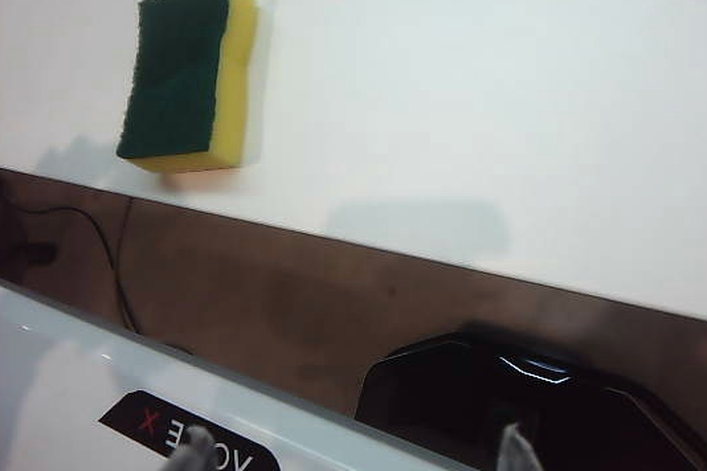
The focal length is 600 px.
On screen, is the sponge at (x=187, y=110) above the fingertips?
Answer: Yes.
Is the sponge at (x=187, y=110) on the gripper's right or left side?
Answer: Should be left.
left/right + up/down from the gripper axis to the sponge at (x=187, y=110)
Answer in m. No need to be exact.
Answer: Move 0.13m to the left and 0.05m down.
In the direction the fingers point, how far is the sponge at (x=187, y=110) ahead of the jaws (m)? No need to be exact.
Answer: I'd say 0.25m.
